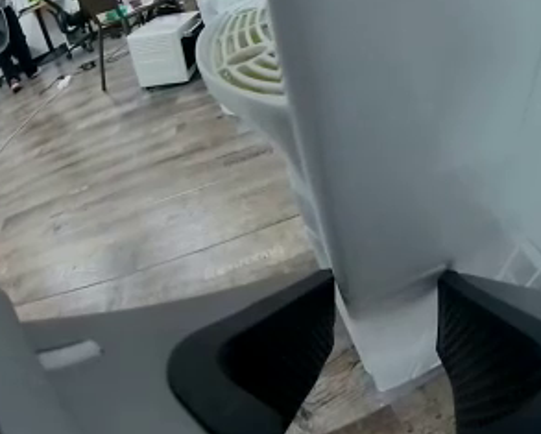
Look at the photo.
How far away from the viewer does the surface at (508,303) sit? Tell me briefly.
Looks like 5.8 cm.
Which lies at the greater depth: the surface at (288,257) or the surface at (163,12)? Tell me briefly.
The surface at (163,12) is the farther one.
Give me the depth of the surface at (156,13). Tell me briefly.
About 132.3 cm from the camera.
